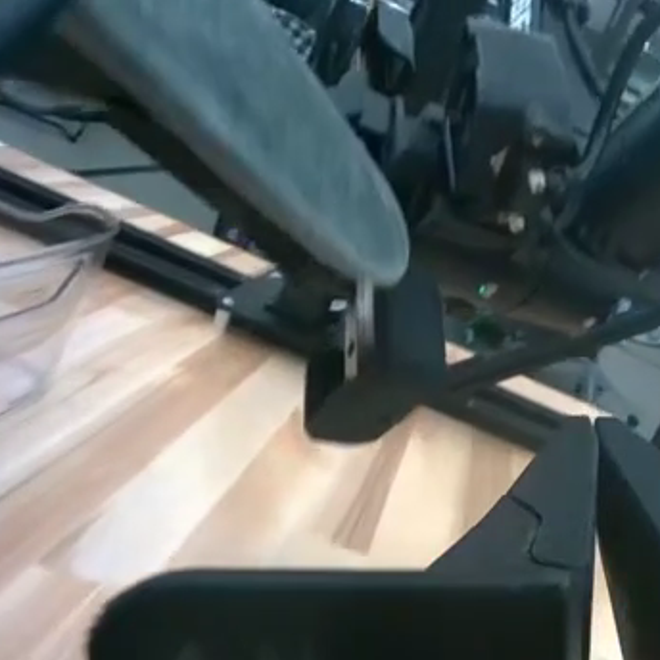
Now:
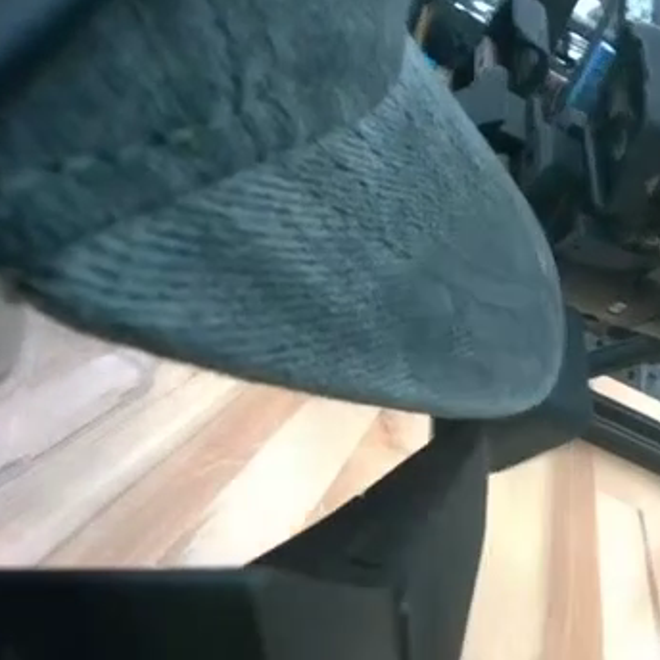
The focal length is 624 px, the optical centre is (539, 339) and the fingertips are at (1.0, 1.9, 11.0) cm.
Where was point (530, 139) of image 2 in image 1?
[391, 130]
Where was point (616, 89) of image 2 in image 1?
[463, 82]
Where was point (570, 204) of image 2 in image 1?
[428, 188]
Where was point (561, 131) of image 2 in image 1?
[422, 125]
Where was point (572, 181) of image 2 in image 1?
[428, 165]
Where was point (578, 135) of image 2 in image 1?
[438, 128]
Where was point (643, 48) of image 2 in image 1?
[476, 41]
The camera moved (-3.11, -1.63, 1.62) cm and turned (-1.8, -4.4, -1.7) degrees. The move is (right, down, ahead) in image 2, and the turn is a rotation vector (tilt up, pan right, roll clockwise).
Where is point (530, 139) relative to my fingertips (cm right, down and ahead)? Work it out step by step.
Match in image 1: (391, 130)
Lens distortion: small
Corrected for the turn = (391, 130) rotated by (1.8, 4.4, 1.7) degrees = (446, 108)
Parallax in x = 446 - 530 = -84 px
Pixels from centre = 446 - 539 = -93 px
Depth = (focal length × move right - pixels from centre × move ahead) / parallax = (624 × (-3.11) - (-93) × 1.62) / (-84) = (-1940.64 - (-150.66)) / (-84) = -1789.98 / (-84) = 21.3 cm
Right of the camera = (x - centre x) × depth / focal length = (530 - 539) × 21.3 / 624 = -0.3 cm
Down from the camera = (y - centre y) × depth / focal length = (139 - 339) × 21.3 / 624 = -6.8 cm
From the fingertips = (right, down, depth) - fingertips = (-0.3, -6.8, 21.3) - (1.0, 1.9, 11.0) = (-1.3, -8.7, 10.3) cm
If I closed now, would that point be between the fingertips? no
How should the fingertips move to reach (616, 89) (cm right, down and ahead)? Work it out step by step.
Match in image 1: (463, 82)
Lens distortion: small
Corrected for the turn = (463, 82) rotated by (1.8, 4.4, 1.7) degrees = (519, 59)
Parallax in x = 519 - 616 = -97 px
Pixels from centre = 519 - 539 = -20 px
Depth = (focal length × move right - pixels from centre × move ahead) / parallax = (624 × (-3.11) - (-20) × 1.62) / (-97) = (-1940.64 - (-32.4)) / (-97) = -1908.24 / (-97) = 19.7 cm
Right of the camera = (x - centre x) × depth / focal length = (616 - 539) × 19.7 / 624 = 2.4 cm
Down from the camera = (y - centre y) × depth / focal length = (89 - 339) × 19.7 / 624 = -7.9 cm
From the fingertips = (right, down, depth) - fingertips = (2.4, -7.9, 19.7) - (1.0, 1.9, 11.0) = (1.4, -9.8, 8.7) cm
If I closed now, would that point be between the fingertips? no
